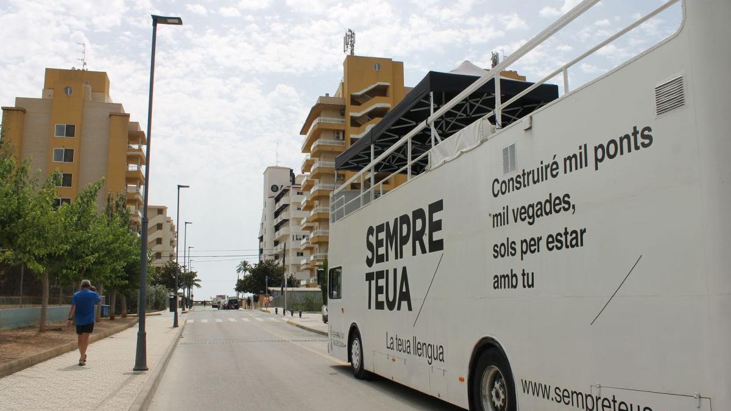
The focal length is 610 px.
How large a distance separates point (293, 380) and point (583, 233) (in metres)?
8.69

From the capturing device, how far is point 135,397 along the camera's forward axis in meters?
9.74

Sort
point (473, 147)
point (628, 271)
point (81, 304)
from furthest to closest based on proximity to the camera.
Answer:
point (81, 304)
point (473, 147)
point (628, 271)

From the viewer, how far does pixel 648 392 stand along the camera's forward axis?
15.1 ft

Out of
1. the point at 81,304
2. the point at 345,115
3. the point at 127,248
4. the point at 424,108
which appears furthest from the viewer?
the point at 345,115

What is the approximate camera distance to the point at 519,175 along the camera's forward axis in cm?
656

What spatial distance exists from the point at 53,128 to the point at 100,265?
42465 millimetres

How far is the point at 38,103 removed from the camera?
6319 cm

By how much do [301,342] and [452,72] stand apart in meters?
15.3

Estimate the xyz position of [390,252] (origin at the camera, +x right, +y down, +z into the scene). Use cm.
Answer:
(44, 85, 1084)

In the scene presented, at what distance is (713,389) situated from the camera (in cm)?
410

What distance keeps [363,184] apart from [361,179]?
0.56 feet

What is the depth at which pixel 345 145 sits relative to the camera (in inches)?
3073

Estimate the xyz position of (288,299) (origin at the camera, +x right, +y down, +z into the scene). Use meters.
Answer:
(-8.97, 10.99, 70.69)

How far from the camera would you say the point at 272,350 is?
20188 millimetres

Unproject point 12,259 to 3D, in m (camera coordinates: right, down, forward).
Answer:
(-10.34, 1.57, 17.78)

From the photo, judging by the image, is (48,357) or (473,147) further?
(48,357)

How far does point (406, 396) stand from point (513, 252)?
5033 millimetres

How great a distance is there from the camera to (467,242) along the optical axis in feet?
25.4

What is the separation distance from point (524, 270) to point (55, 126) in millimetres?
65882

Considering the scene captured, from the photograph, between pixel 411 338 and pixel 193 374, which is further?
pixel 193 374

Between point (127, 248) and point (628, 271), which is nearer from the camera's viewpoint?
point (628, 271)

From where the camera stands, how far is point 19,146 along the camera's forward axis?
61375 millimetres
